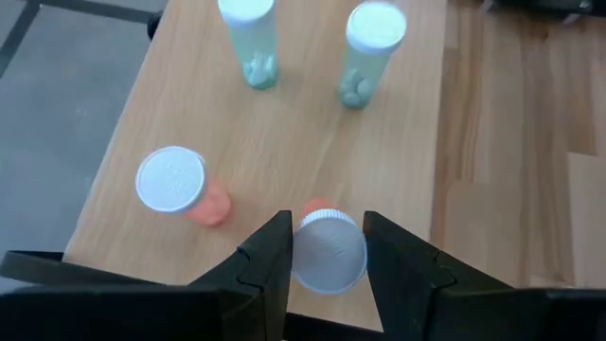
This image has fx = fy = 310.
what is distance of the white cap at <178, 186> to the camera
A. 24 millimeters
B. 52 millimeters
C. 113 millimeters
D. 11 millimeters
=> C.
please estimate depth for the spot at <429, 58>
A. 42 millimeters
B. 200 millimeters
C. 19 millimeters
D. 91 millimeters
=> B.
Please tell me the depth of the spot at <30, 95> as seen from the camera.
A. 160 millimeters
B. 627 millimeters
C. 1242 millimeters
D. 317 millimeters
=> C.
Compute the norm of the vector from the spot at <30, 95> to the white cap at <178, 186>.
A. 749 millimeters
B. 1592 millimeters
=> B.
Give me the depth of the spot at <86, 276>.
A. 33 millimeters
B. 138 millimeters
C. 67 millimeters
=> B.
